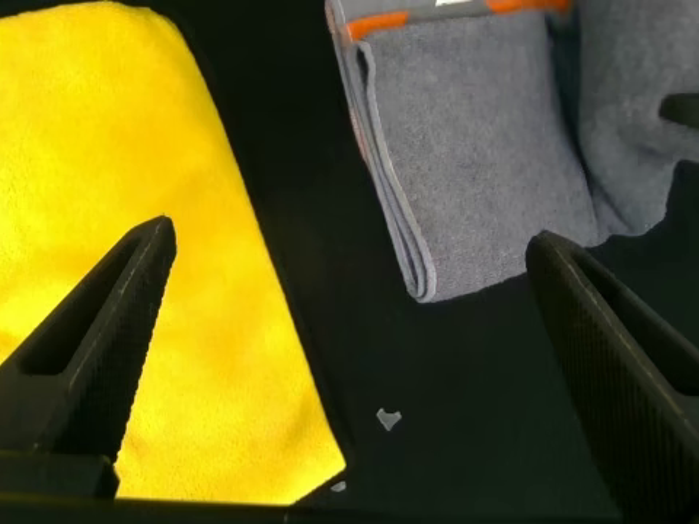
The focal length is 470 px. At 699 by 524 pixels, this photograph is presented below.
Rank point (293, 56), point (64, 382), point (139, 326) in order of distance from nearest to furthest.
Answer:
point (64, 382) → point (139, 326) → point (293, 56)

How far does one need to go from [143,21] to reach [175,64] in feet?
0.086

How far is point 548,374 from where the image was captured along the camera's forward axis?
1.075ft

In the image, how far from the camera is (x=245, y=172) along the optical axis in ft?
0.816

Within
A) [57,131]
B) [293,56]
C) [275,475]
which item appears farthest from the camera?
[293,56]

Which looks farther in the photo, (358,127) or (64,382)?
(358,127)

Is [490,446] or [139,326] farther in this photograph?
[490,446]

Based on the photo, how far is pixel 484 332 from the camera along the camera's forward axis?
0.310 m

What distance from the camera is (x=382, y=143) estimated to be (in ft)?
0.891

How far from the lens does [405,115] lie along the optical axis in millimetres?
280

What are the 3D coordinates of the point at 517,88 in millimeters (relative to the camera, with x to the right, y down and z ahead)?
(110, -115, 320)

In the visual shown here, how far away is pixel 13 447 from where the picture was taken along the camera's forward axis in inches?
2.36

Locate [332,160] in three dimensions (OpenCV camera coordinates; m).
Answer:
(-0.010, -0.059, 0.275)

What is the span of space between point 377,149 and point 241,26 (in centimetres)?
10.3

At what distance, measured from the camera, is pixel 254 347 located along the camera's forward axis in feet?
0.788

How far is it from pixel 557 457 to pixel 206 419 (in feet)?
0.768

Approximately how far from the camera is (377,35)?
0.898 feet

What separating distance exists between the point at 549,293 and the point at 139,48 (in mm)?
219

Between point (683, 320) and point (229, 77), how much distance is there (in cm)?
37.6

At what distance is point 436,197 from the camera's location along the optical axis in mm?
287

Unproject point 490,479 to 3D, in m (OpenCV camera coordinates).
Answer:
(0.086, 0.135, 0.301)

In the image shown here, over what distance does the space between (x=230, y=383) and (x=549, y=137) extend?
0.262 m

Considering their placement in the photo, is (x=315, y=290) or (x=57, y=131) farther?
(x=315, y=290)
